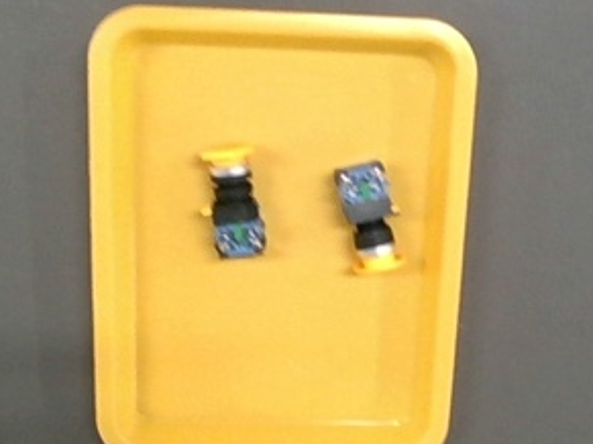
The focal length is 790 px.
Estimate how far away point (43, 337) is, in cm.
60.3
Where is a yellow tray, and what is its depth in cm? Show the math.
Pixel: (280, 359)
Edge pixels: (92, 235), (463, 240)
Span in pixels = √((463 − 92)² + (240 − 235)²) = 371 px
True span ≈ 26.5 cm
Depth = focal length × true span ÷ span in pixels = 790 × 26.5 ÷ 371 = 56.4 cm
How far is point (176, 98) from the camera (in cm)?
56.5
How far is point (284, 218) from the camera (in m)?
0.588
